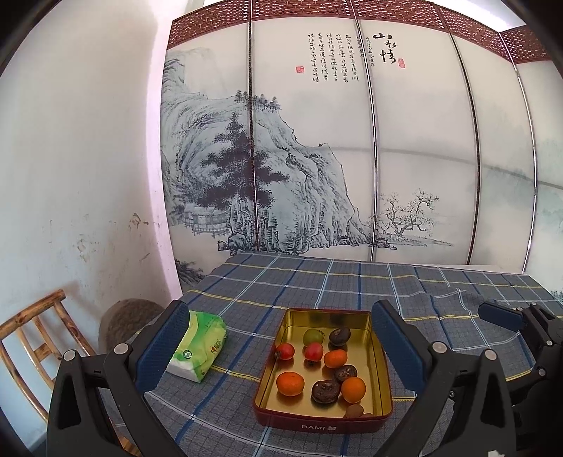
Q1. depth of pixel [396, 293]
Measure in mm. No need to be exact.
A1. 526 mm

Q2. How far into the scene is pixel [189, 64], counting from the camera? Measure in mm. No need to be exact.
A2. 744 mm

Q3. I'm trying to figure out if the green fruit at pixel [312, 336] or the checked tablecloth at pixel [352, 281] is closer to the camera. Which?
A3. The green fruit

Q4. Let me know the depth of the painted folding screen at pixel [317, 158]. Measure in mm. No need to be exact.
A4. 805 mm

